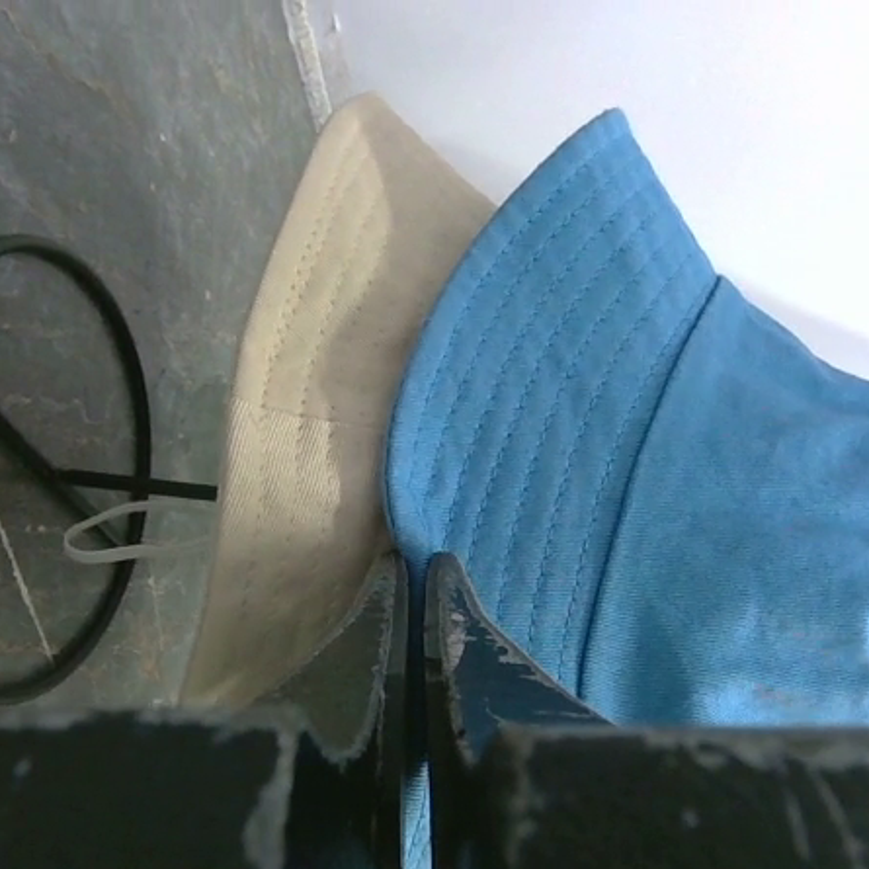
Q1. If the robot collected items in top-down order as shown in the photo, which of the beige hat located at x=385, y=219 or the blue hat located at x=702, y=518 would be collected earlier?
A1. the beige hat

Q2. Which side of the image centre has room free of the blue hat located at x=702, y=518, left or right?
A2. left

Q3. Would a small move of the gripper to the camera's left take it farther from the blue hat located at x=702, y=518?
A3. yes

